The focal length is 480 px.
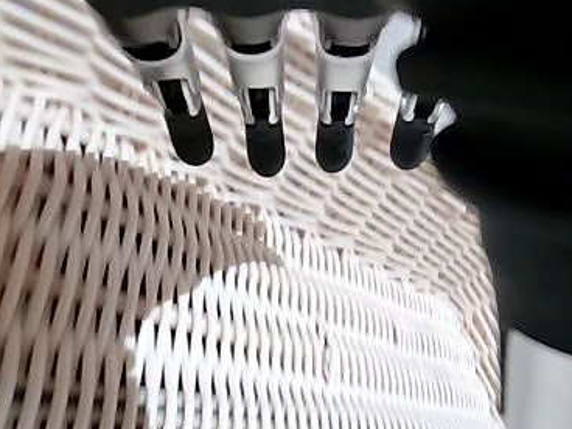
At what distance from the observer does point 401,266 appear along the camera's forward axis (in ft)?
0.860

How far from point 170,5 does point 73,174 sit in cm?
9.4

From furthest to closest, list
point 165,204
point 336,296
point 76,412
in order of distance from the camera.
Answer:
point 336,296 > point 165,204 > point 76,412

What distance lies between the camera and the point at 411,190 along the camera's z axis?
0.237 m

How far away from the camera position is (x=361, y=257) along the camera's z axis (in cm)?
24.7

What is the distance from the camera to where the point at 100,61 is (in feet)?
0.529

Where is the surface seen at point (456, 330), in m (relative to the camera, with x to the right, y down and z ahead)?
(0.097, 0.066, 0.271)

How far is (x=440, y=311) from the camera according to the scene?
0.271 m

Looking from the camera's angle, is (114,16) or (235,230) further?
(235,230)

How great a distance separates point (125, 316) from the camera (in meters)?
0.139

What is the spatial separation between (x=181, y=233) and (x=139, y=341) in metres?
0.048

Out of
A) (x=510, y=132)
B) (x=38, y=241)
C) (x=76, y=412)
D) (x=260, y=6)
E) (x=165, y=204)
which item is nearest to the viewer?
(x=510, y=132)

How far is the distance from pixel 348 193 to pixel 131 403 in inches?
5.42

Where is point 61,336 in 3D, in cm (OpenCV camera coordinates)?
(-5.9, 3.2, 12.2)

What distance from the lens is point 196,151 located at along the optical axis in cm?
14.8

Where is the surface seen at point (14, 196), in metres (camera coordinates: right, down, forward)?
(-0.076, -0.005, 0.138)

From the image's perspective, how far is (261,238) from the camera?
0.206 metres

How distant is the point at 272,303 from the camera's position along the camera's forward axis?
7.41 inches

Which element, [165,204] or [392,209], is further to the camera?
[392,209]

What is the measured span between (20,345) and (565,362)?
0.374 ft

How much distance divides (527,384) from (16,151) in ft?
0.476

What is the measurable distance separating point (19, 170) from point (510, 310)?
5.38 inches

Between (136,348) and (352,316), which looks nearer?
(136,348)
